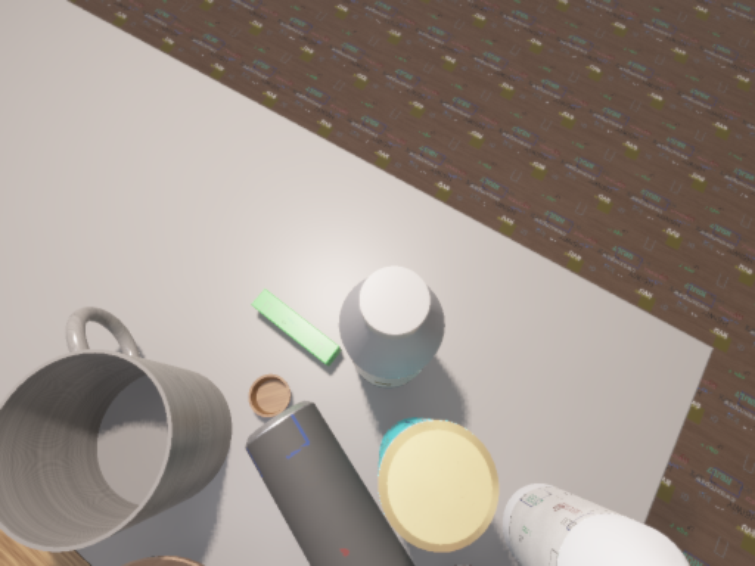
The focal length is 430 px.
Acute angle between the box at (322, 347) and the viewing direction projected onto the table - 51°
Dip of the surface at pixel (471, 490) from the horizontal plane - 0°
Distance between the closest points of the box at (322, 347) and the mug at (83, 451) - 6.2 cm
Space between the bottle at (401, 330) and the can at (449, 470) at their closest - 2.3 cm
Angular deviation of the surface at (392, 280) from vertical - 90°
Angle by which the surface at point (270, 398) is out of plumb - 90°
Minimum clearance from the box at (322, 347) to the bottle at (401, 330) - 0.8 cm
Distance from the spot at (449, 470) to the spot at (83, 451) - 25.9 cm
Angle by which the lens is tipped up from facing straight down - 17°
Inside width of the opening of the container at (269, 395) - 2.7 cm
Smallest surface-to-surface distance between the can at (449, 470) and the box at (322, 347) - 6.4 cm
